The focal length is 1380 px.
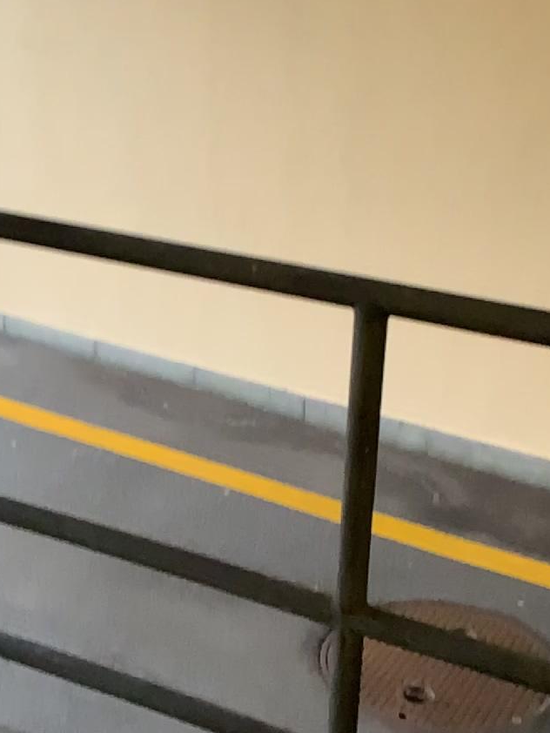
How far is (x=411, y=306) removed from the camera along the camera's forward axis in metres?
1.61

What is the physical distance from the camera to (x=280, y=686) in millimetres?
4151

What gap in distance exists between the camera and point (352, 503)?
1.75 metres

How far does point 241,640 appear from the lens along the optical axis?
439cm

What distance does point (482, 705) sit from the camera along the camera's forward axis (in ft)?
13.5

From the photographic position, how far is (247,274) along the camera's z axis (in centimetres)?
182
